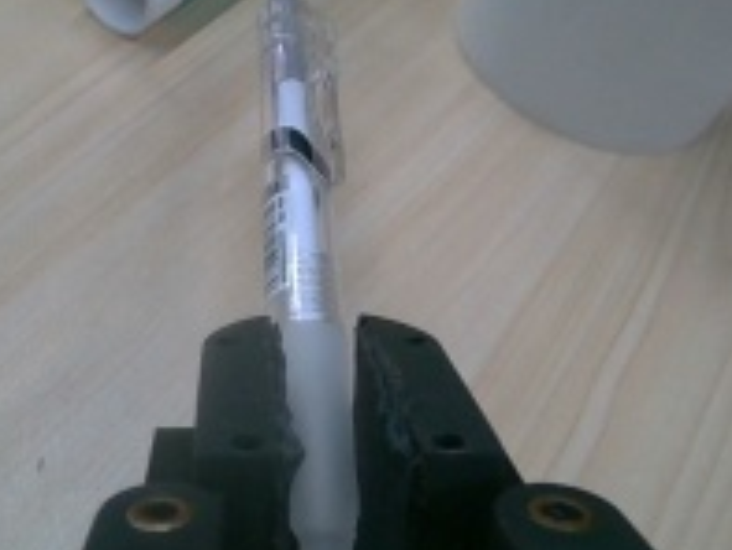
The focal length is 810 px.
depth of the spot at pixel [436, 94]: 233 millimetres
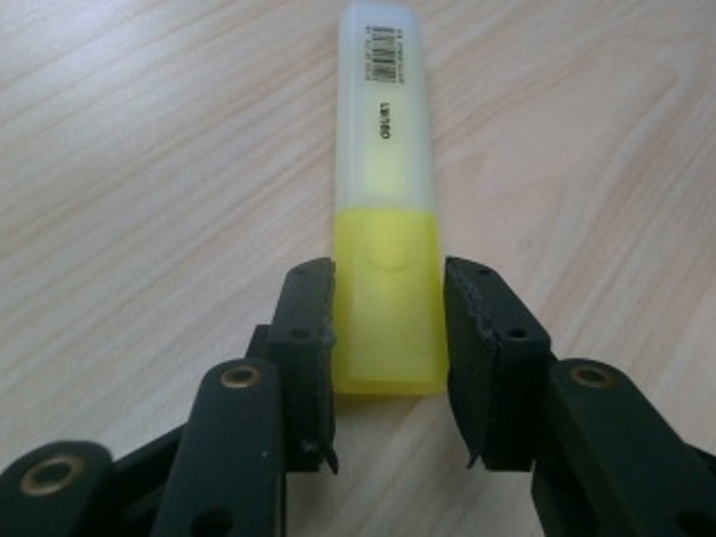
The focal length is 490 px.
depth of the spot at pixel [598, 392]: 67 millimetres
